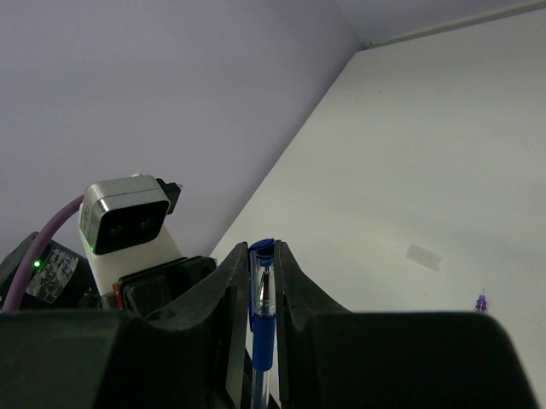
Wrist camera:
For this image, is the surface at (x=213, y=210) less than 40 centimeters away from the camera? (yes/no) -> No.
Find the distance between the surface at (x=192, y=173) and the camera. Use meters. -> 0.717
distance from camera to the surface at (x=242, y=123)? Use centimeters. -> 73.6
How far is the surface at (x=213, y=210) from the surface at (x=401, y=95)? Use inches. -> 17.6
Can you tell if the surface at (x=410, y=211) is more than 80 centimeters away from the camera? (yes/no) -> No.
